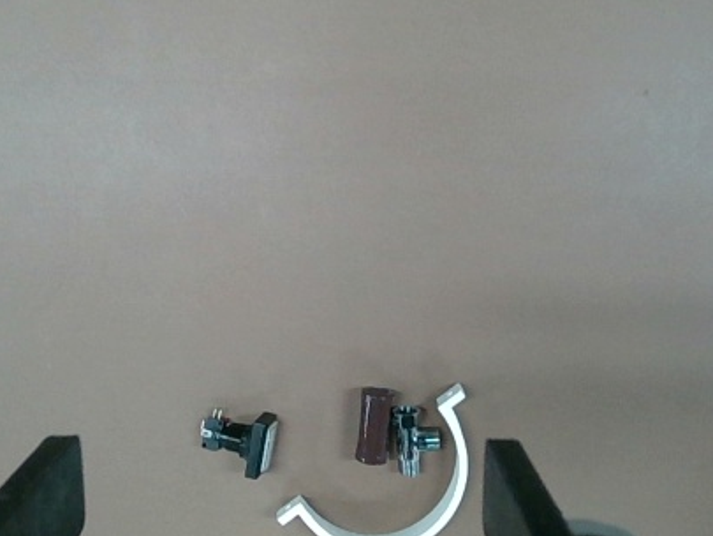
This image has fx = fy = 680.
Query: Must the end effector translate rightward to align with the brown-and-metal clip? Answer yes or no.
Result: Yes.
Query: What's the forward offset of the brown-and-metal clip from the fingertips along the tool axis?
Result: 41.2 cm.
